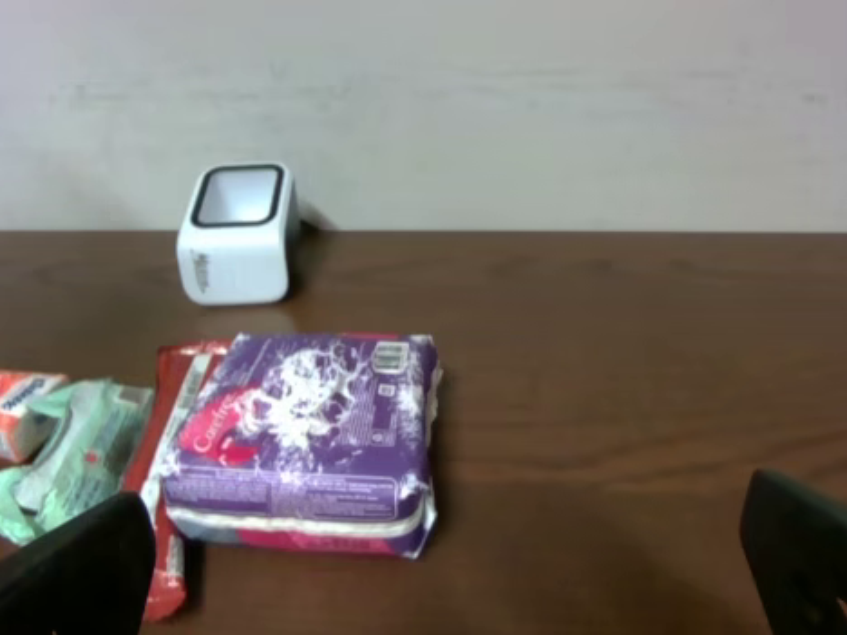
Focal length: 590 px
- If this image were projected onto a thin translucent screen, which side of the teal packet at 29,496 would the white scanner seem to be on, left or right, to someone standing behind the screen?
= left
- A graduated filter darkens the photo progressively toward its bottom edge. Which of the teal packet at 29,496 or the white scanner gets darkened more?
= the teal packet
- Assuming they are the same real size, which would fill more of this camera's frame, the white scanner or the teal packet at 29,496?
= the teal packet
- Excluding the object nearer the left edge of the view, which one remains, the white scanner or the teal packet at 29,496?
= the white scanner
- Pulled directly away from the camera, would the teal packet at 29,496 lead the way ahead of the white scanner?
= no
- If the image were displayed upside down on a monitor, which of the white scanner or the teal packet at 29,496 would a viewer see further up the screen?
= the teal packet
